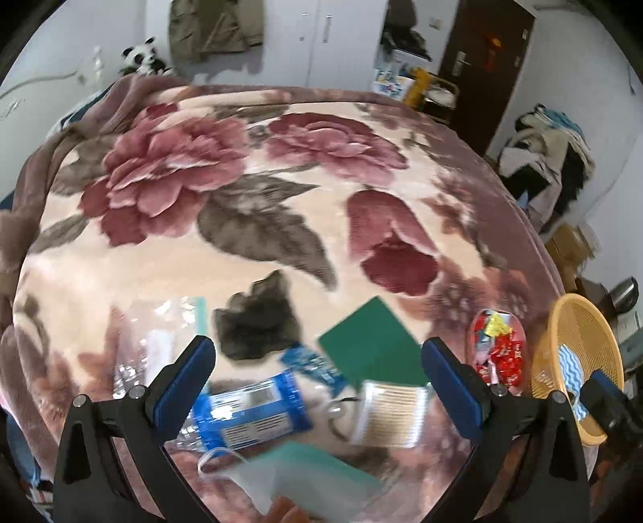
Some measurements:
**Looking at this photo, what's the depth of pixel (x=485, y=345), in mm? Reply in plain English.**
The camera sees pixel (x=485, y=345) at a depth of 285 mm.

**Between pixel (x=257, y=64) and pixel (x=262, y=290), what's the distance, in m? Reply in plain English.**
Pixel (x=257, y=64) and pixel (x=262, y=290) sit about 1.582 m from each other.

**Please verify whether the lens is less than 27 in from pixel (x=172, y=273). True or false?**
True.

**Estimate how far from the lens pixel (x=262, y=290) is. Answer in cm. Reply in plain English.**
Pixel (x=262, y=290) lies at roughly 26.4 cm from the camera.

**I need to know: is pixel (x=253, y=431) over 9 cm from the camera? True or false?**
True.

